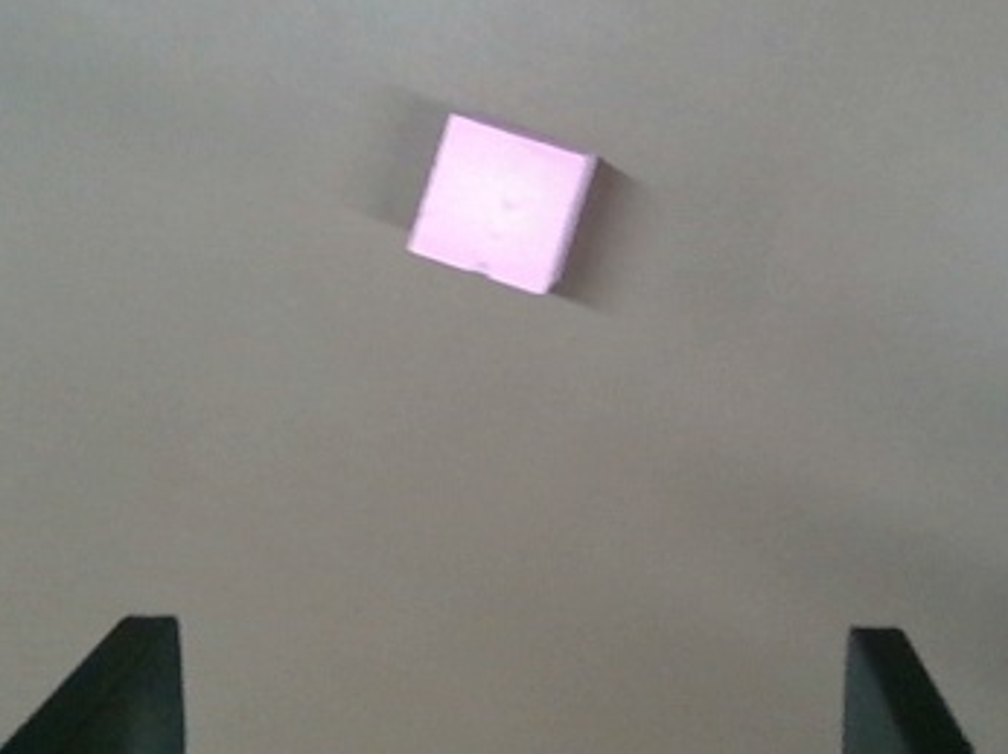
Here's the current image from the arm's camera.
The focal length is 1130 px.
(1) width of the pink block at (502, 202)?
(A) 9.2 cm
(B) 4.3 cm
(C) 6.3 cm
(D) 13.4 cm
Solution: C
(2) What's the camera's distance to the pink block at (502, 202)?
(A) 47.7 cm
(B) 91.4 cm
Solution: A
